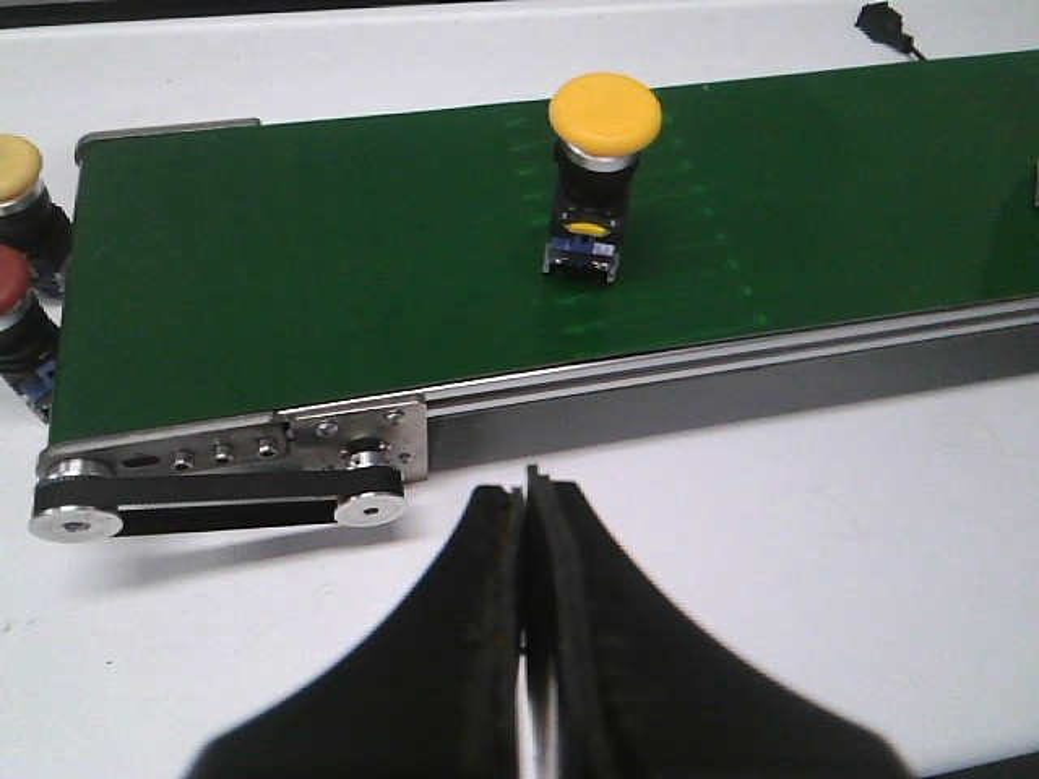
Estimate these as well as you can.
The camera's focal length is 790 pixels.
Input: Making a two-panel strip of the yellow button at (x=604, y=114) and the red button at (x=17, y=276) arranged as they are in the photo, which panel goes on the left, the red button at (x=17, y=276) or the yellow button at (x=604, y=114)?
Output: the red button
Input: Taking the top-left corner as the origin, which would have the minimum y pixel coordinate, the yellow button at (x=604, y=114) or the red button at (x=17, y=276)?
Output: the yellow button
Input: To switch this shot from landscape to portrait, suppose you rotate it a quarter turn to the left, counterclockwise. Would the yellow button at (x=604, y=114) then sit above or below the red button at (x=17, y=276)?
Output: above
